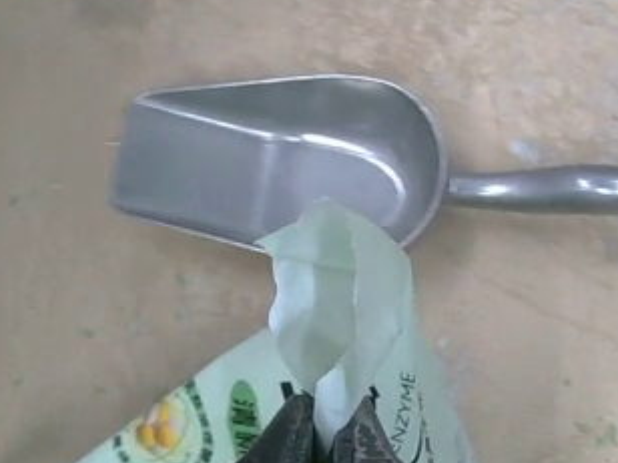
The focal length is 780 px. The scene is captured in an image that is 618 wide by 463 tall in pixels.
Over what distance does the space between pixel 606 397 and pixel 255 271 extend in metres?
0.160

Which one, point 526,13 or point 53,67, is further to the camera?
point 53,67

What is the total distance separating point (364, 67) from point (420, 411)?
0.768ft

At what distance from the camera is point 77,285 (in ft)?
1.175

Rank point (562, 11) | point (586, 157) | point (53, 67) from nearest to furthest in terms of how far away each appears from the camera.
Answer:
point (586, 157) < point (562, 11) < point (53, 67)

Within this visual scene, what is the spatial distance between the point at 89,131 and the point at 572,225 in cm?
22.7

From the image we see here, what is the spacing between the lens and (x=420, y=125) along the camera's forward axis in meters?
0.320

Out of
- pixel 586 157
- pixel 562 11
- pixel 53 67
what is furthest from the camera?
pixel 53 67

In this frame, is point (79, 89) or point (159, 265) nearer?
point (159, 265)

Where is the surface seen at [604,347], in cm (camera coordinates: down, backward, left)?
(4.9, -31.7, -12.5)

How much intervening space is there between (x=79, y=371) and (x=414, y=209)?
16.2cm

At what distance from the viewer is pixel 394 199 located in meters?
0.344

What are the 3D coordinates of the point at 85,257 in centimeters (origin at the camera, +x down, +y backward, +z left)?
(1.2, -36.1, 10.0)

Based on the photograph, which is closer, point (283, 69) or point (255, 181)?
point (255, 181)

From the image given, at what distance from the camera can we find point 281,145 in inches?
13.94

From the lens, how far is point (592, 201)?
0.957 feet

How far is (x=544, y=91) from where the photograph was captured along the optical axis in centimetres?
35.4

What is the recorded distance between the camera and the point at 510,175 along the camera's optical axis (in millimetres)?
308

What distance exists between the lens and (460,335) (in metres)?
0.328

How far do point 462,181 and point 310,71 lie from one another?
101mm

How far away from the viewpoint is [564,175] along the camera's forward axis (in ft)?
0.970

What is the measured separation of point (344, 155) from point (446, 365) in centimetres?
10.4

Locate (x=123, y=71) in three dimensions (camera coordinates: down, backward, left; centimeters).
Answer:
(-7.6, -38.6, 8.8)
